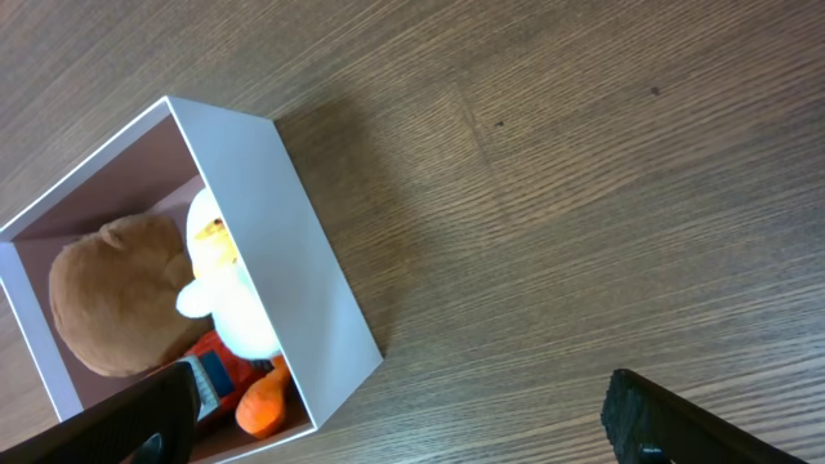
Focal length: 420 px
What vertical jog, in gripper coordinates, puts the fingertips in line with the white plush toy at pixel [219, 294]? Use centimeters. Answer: 7.0 cm down
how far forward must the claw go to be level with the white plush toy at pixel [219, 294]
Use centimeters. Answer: about 14.3 cm
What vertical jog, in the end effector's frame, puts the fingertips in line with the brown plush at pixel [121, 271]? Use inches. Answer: 2.7 in down
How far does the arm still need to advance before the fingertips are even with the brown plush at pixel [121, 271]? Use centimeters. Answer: about 16.8 cm
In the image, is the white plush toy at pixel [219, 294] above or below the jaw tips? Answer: above
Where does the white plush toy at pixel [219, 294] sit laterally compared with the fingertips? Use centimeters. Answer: 11.6 cm to the left
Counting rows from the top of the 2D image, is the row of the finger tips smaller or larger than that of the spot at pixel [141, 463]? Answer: smaller
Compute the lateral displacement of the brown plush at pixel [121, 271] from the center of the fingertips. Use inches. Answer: 7.6 in to the left
